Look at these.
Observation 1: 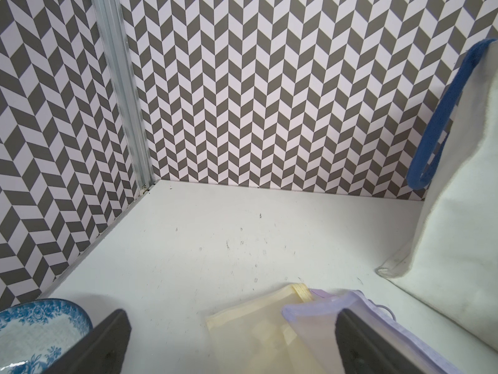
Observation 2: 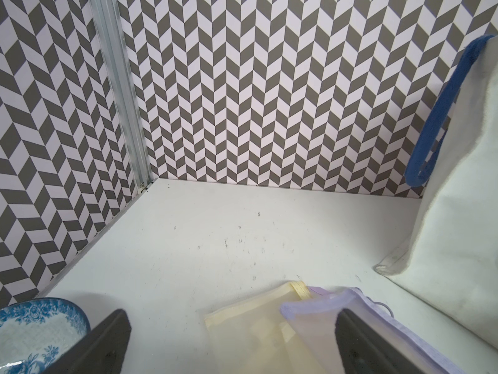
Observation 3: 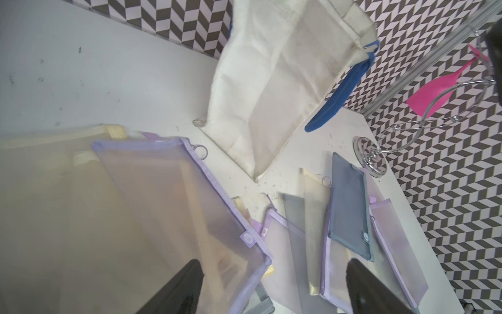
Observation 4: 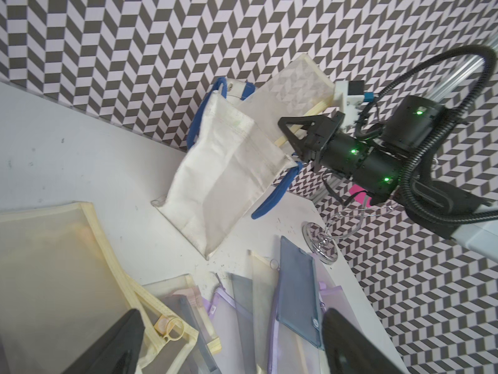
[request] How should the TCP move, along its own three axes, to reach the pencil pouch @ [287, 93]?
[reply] Right: 135 mm / up: 72 mm / forward: 393 mm
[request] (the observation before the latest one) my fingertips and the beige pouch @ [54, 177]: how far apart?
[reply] 260 mm
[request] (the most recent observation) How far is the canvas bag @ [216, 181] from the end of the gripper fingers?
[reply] 282 mm
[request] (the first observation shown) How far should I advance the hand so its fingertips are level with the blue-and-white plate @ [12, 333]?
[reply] 51 mm
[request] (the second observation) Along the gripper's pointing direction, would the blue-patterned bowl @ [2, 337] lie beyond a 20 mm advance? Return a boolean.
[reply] True
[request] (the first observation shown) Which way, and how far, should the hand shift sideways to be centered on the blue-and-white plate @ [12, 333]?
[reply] Left: 183 mm
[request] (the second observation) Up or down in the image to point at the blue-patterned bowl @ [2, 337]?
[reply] Down
